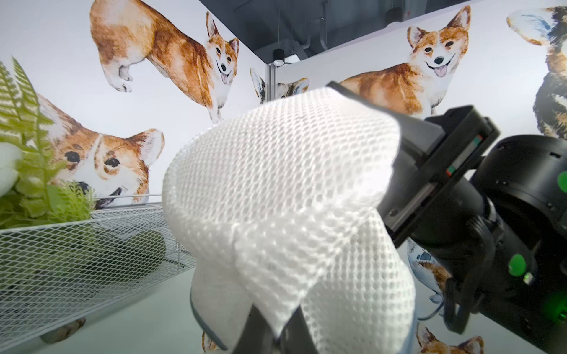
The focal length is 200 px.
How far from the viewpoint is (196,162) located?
0.294ft

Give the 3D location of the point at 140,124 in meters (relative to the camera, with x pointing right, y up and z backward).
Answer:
(-0.282, 0.094, -0.410)

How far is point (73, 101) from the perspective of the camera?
314 mm

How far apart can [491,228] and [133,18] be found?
1.993 ft

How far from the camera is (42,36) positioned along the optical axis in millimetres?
284

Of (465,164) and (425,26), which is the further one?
(425,26)

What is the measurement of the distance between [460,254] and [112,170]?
50.1 cm

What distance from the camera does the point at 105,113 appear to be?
0.354 meters

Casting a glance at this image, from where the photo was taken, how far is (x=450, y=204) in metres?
0.152

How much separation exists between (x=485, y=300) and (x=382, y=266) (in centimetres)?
19.2

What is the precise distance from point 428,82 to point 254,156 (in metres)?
0.724

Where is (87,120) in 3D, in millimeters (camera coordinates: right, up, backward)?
(-319, 82, -332)

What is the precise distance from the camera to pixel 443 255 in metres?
0.174

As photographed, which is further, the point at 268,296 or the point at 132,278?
the point at 132,278

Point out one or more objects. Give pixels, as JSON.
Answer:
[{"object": "mesh", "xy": [276, 190]}]

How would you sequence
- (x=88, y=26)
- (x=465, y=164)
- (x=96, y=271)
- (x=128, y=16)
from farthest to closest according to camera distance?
(x=128, y=16), (x=88, y=26), (x=96, y=271), (x=465, y=164)

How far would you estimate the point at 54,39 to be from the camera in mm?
294

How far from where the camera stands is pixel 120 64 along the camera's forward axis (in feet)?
1.227
